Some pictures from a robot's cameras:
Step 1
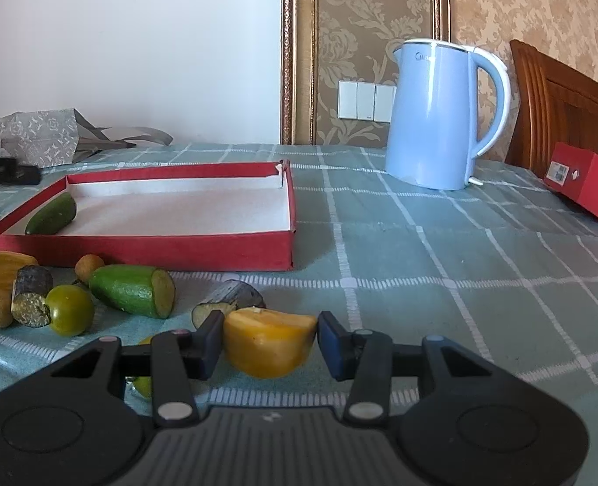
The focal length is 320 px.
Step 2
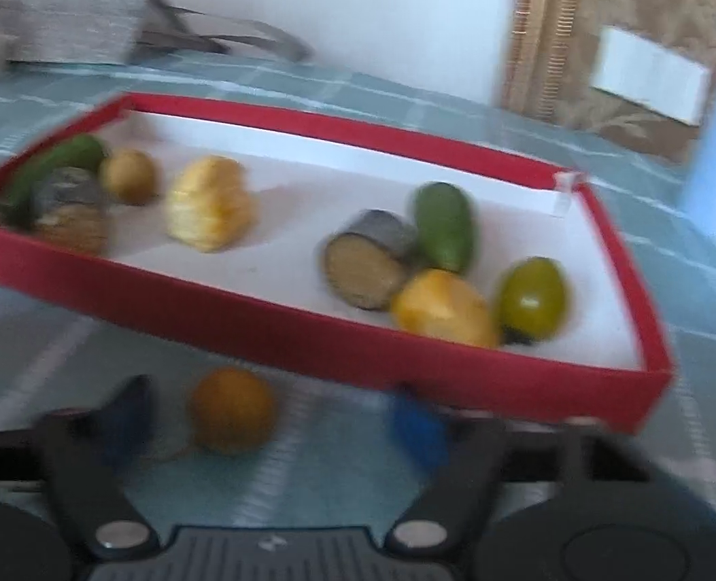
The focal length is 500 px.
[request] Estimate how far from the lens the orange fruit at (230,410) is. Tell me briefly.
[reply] Close to 14.4 centimetres.
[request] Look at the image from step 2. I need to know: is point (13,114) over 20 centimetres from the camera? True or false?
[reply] true
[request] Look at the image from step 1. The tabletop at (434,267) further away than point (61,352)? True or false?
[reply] true
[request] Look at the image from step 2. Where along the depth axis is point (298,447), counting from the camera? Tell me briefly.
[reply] 16.0 centimetres or so.
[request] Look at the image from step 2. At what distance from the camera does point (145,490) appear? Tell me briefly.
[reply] The camera is 13.4 centimetres from point (145,490).
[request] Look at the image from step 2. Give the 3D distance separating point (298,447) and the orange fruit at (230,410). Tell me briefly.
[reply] That's roughly 2.9 centimetres.
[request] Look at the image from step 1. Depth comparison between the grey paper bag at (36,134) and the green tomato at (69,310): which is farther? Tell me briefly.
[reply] My answer is the grey paper bag.
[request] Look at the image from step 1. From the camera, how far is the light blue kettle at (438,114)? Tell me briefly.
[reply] It's 44.1 centimetres away.
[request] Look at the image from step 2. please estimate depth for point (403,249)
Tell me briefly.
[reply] It's 21.0 centimetres away.
